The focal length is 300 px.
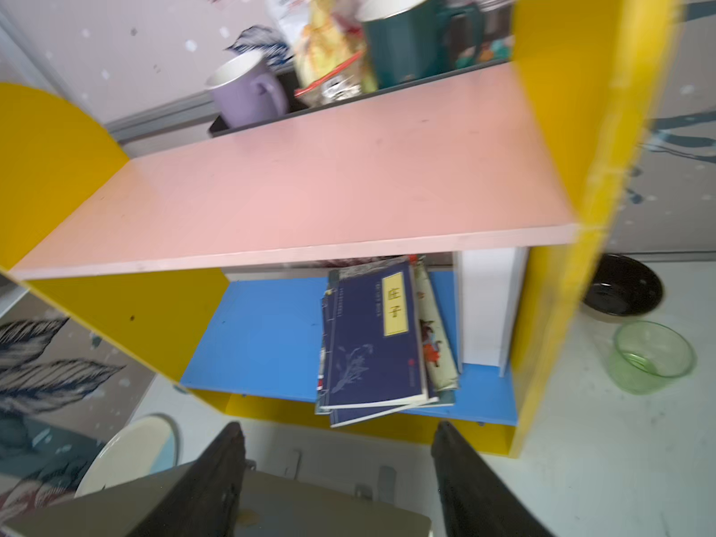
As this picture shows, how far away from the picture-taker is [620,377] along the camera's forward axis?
43.8cm

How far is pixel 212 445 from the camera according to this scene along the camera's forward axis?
0.079 m

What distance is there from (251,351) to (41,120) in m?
0.376

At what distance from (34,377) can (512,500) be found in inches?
31.94

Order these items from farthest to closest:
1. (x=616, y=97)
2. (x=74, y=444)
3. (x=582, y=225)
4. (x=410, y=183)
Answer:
(x=74, y=444), (x=410, y=183), (x=582, y=225), (x=616, y=97)

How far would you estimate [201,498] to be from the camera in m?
0.068

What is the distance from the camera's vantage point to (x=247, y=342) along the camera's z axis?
0.494 meters

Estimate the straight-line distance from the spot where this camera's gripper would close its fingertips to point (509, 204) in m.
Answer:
0.137

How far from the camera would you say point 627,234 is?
59.6cm

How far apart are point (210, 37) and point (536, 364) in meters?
0.608

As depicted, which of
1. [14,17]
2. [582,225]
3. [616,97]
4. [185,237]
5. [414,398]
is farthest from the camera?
[14,17]

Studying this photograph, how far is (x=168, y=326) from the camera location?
1.518 feet

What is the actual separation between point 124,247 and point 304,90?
0.245m

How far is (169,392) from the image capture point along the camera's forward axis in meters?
0.649

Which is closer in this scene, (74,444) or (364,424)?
(364,424)

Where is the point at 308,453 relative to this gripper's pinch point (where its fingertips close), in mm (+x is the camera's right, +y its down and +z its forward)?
(-78, 238, 405)

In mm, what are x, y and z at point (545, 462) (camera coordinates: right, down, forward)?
(247, 241, 422)

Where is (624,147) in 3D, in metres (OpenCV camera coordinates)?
(0.100, -0.043, 0.121)

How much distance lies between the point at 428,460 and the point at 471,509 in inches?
17.54

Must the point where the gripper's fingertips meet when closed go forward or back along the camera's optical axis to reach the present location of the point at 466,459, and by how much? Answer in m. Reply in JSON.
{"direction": "back", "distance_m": 0.018}

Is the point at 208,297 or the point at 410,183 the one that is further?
the point at 208,297

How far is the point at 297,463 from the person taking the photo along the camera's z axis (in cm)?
49.4

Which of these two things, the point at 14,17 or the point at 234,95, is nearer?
the point at 234,95

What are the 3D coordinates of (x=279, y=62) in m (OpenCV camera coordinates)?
(-0.130, -0.316, 0.485)

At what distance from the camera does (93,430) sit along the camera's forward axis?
622mm

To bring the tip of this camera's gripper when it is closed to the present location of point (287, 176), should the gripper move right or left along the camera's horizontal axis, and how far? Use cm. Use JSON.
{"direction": "left", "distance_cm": 5.6}

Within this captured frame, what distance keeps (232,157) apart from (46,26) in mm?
518
